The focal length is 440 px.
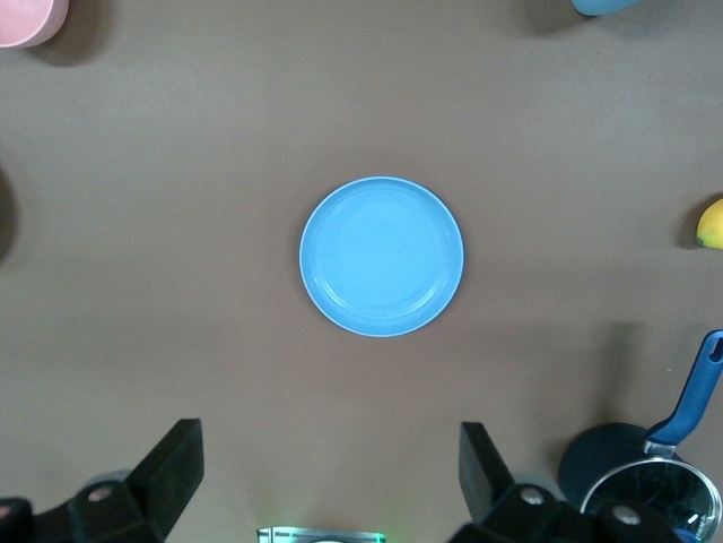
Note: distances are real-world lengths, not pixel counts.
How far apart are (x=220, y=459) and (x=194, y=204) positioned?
1.197 feet

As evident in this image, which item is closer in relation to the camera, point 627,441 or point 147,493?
point 147,493

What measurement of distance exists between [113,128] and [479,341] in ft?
1.719

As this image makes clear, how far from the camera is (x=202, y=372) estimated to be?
1.948 feet

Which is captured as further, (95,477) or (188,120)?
(95,477)

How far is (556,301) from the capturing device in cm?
55.5

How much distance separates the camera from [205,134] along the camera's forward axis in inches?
20.38

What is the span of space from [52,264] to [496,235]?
56.9cm

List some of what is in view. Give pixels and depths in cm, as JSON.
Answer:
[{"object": "blue plate", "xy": [382, 256], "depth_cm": 54.4}]

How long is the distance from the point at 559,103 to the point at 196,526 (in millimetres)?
769

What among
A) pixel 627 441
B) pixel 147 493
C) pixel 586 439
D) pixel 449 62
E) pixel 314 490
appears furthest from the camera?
pixel 314 490

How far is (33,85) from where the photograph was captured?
0.510 meters

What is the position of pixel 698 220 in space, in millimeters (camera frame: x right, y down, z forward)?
(405, -65, 525)

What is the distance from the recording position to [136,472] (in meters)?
0.116

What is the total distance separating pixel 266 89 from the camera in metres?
0.504

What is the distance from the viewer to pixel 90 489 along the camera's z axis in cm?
10.5

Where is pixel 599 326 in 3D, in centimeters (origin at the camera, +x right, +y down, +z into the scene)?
(30.3, 6.8, 56.1)

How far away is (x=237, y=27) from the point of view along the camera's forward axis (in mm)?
488
